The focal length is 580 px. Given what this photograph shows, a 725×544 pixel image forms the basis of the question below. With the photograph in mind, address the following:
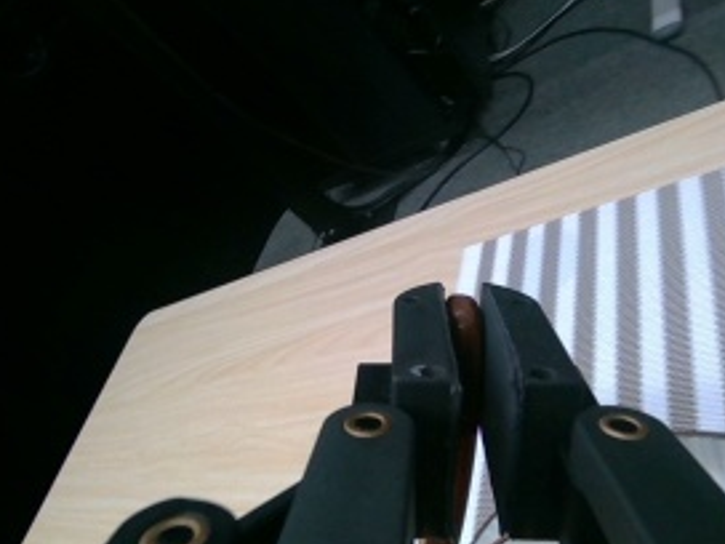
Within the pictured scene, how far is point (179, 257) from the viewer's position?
1494 millimetres

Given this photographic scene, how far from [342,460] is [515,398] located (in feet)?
0.08

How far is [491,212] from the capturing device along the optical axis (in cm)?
39.7

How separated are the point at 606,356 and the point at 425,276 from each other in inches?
6.14

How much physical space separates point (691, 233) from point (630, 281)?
0.04 meters

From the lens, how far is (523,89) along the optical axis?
1651 millimetres

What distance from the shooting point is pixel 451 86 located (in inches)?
66.18

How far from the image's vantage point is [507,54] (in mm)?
1821

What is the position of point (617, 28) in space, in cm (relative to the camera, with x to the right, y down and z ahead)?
(68.7, -65.9, 153.0)

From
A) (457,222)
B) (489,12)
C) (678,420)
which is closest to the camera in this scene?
(678,420)

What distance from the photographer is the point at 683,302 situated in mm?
262

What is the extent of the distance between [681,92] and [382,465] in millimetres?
1435

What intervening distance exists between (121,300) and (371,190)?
755 millimetres

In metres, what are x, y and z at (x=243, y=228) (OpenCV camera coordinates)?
(-0.331, -0.123, 1.662)

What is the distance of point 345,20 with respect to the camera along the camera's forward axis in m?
1.43

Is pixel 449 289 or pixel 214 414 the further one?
pixel 214 414

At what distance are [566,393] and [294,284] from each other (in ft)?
1.50

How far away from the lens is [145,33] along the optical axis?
4.419ft

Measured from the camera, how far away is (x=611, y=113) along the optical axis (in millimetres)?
1355

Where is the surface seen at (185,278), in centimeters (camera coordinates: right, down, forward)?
(-44.6, 1.7, 150.0)

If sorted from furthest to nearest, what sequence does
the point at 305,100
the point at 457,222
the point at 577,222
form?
1. the point at 305,100
2. the point at 457,222
3. the point at 577,222

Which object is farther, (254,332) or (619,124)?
(619,124)

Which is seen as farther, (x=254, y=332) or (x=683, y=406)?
(x=254, y=332)
